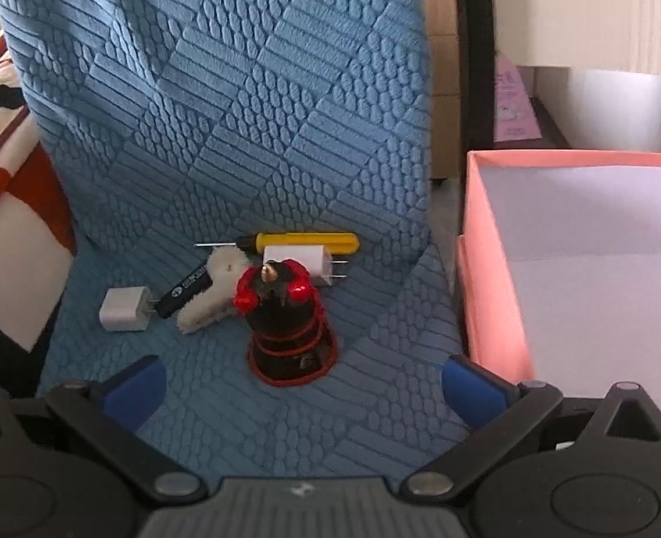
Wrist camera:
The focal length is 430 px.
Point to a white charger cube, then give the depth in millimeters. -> <123, 310>, 375mm
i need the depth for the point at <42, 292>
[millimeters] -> The camera is 358mm from the point at <42, 292>.
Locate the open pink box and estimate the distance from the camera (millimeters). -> <495, 303>, 240mm
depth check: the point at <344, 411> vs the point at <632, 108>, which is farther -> The point at <632, 108> is farther.
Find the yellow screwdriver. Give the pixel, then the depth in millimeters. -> <309, 243>, 386mm
